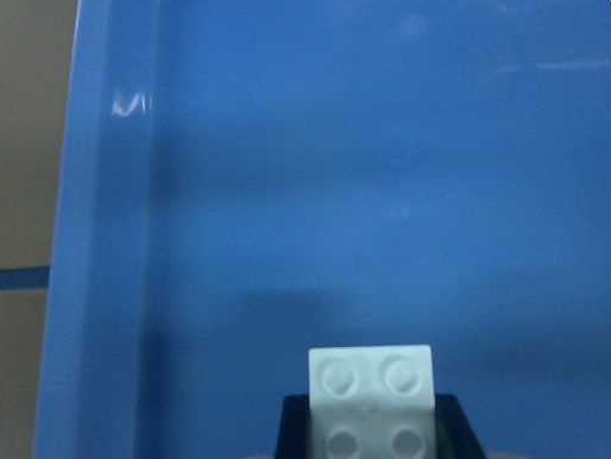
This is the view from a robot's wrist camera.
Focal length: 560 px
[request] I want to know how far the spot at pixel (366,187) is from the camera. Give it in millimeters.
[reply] 239
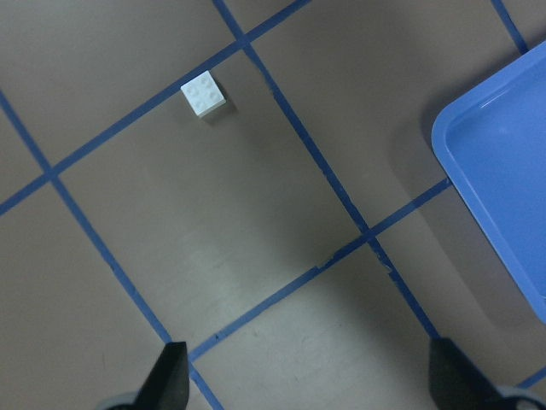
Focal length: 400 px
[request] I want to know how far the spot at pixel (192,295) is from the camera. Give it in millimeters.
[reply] 419
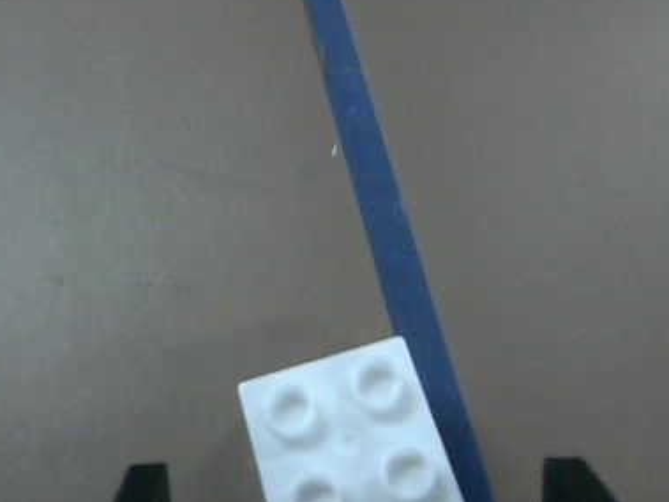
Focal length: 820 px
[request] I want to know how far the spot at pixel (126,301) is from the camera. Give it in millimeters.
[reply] 178
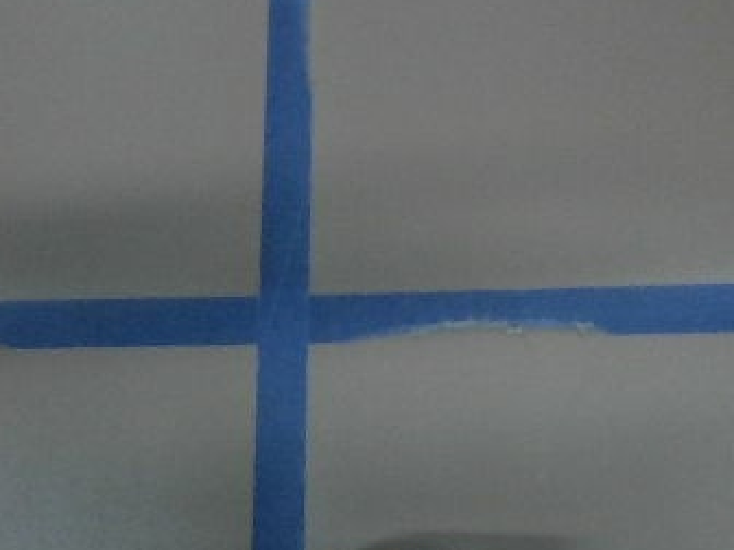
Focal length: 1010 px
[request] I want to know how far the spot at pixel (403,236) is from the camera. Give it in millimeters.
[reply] 202
